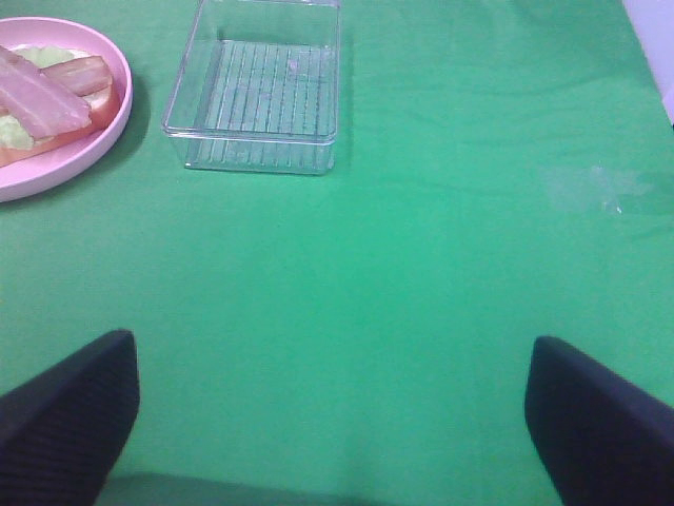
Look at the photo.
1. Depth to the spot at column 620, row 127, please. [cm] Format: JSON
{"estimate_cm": 48.9}
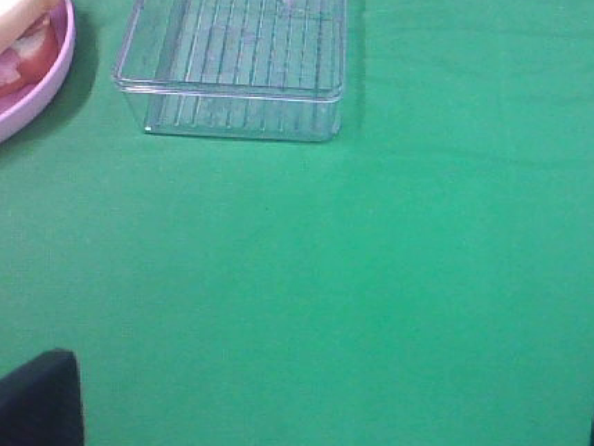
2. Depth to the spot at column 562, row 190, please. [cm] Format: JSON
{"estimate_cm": 41.5}
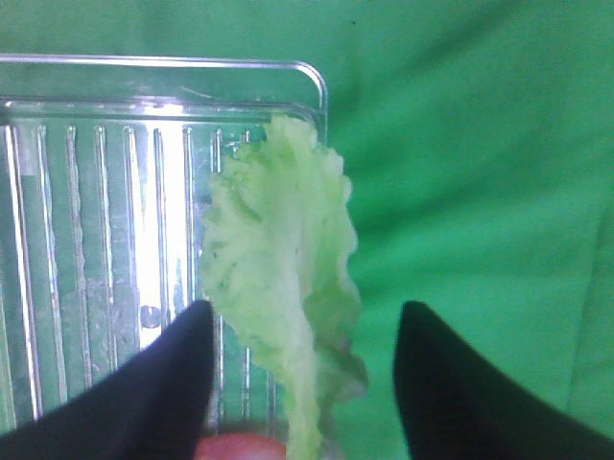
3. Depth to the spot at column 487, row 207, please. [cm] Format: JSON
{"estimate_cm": 19.4}
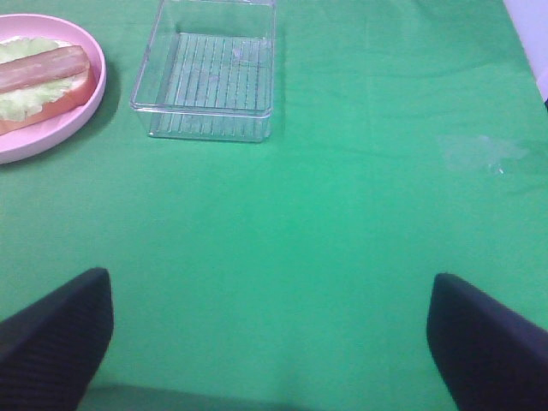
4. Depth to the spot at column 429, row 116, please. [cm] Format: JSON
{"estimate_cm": 47.2}
